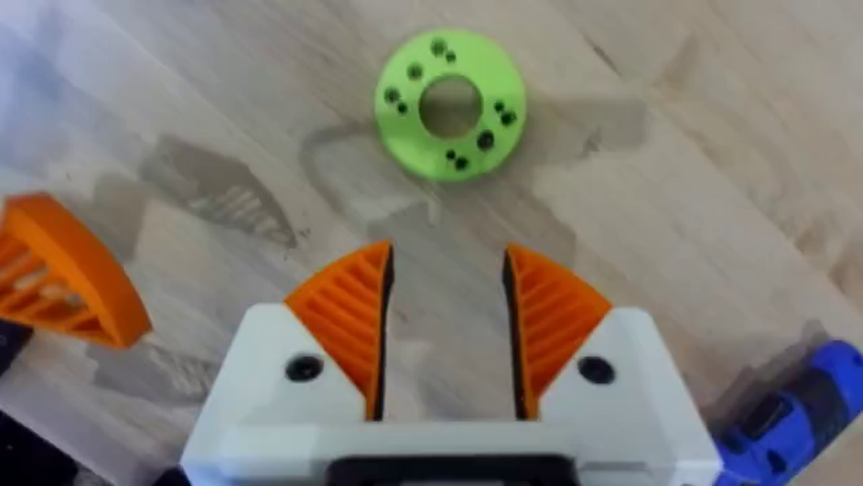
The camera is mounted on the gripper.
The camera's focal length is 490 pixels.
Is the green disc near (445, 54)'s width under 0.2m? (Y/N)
Y

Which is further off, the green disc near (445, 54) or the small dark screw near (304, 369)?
the green disc

